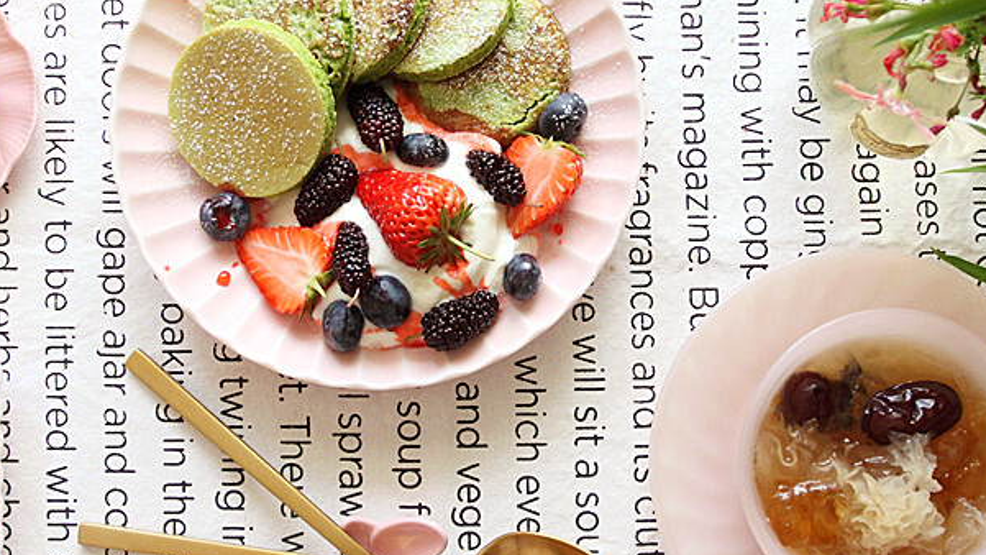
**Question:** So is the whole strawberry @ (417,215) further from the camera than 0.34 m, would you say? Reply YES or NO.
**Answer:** YES

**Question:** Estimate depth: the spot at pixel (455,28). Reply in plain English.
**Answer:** Somewhere near 0.565 m.

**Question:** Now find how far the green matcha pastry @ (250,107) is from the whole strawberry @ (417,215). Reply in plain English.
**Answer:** Just about 0.071 m.

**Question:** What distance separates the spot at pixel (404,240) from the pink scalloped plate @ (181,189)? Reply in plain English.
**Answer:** approx 0.091 m

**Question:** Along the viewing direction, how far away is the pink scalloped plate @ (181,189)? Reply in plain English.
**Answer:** Its depth is about 0.585 m.

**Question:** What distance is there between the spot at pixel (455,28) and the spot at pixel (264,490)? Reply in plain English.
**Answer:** About 0.189 m, straight-line.

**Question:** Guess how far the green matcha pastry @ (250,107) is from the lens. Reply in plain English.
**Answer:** The camera is 0.557 m from the green matcha pastry @ (250,107).

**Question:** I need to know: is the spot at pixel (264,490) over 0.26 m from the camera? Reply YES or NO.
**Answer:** YES

